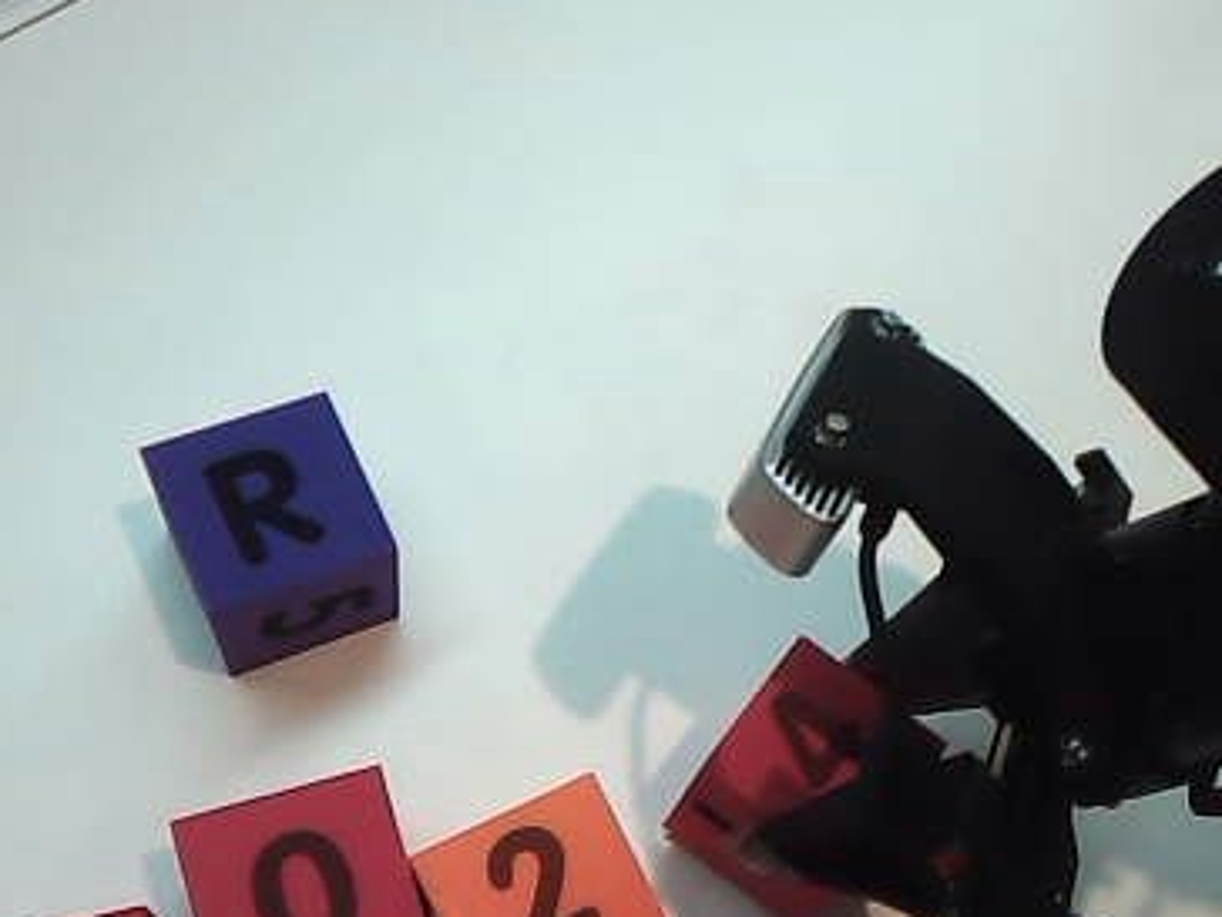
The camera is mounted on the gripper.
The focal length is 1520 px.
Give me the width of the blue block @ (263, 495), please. 5.0 cm
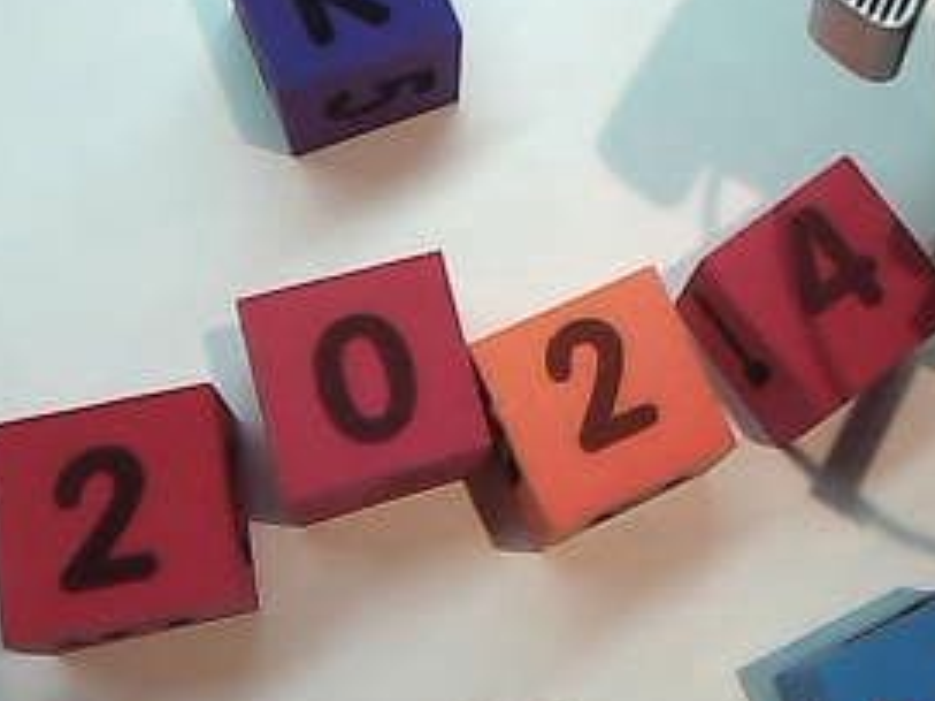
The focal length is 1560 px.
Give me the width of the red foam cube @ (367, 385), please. 4.9 cm
